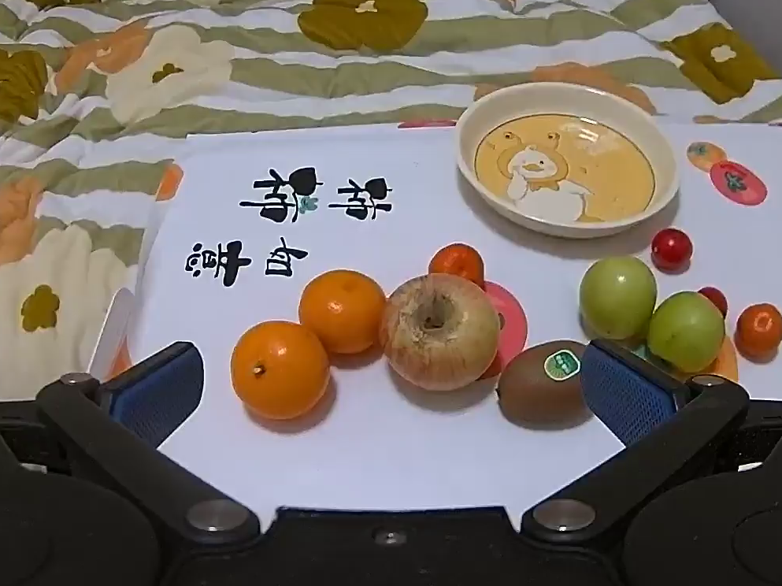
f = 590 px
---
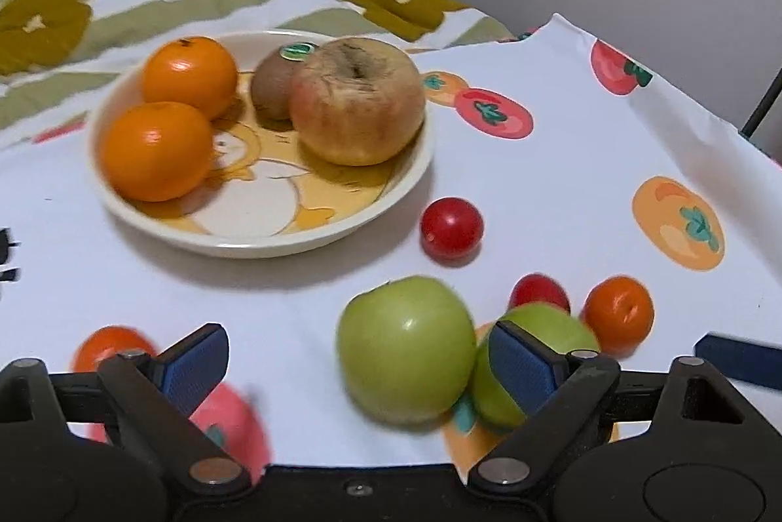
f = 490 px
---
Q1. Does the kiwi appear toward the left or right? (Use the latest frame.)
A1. Left

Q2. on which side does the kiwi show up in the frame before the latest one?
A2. Right

